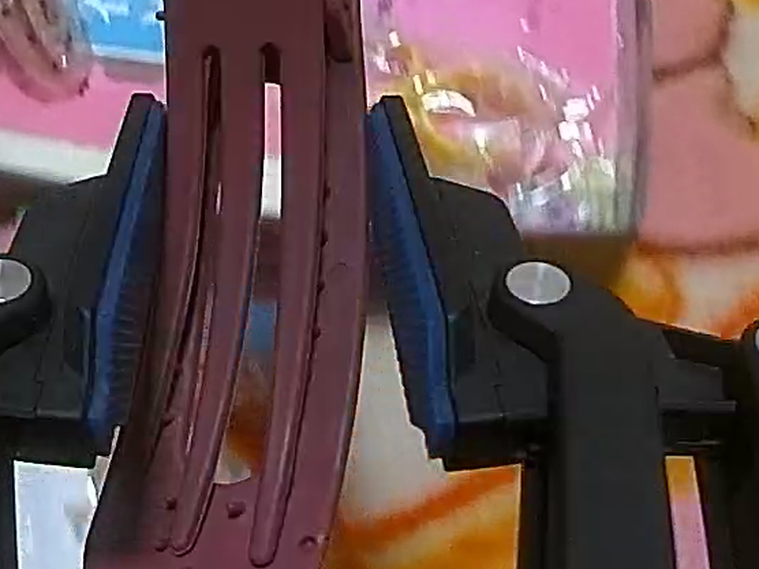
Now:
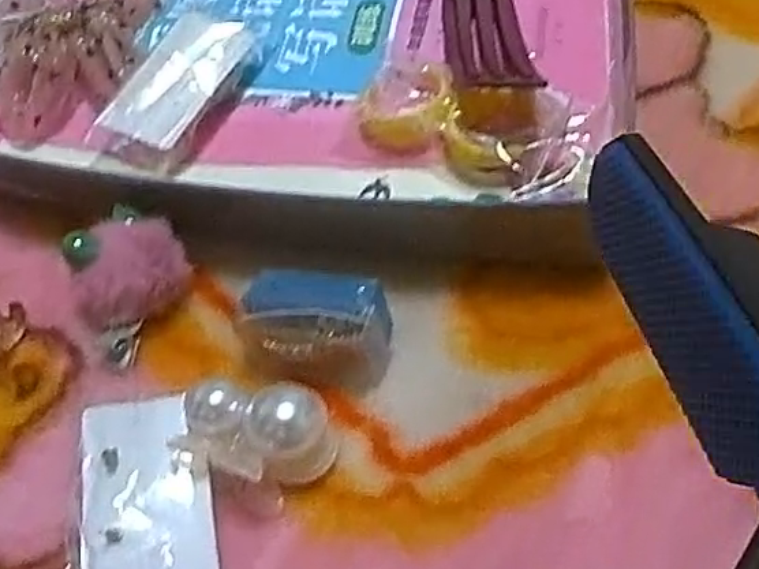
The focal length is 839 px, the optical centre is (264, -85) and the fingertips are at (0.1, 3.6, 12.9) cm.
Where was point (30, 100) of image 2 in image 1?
out of view
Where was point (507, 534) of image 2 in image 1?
out of view
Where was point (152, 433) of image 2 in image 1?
[49, 494]
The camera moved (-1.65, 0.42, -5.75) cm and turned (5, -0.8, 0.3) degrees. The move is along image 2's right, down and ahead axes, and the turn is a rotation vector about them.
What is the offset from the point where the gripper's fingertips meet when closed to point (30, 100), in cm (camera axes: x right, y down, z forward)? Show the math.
Same point in image 1: out of view, so can't triangulate
Depth: about 35.1 cm
Right of the camera: about -10.2 cm
Down from the camera: about 8.1 cm
Offset = (right, down, depth) - fingertips = (-10.2, 8.1, 35.1) - (0.1, 3.6, 12.9) = (-10.3, 4.5, 22.2) cm
Between the fingers? no
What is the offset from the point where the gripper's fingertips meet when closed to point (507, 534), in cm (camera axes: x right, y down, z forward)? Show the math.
Same point in image 1: out of view, so can't triangulate
Depth: about 18.0 cm
Right of the camera: about 6.8 cm
Down from the camera: about 17.3 cm
Offset = (right, down, depth) - fingertips = (6.8, 17.3, 18.0) - (0.1, 3.6, 12.9) = (6.7, 13.7, 5.1) cm
Between the fingers? no
